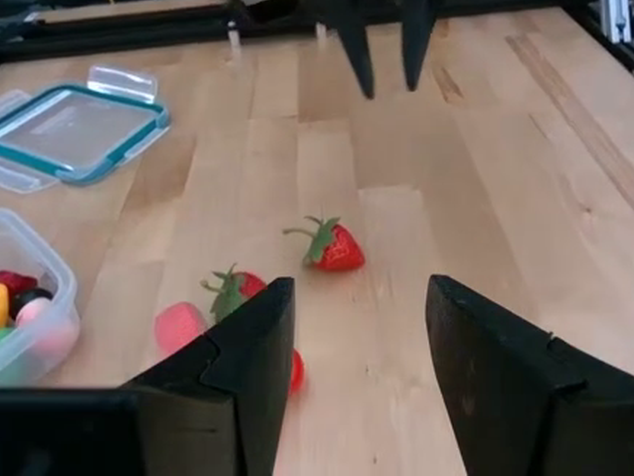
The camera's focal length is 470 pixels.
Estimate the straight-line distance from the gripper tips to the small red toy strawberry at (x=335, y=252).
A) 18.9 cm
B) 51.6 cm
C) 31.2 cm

A)

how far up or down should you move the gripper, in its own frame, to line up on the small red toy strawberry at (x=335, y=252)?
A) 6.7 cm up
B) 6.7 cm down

B)

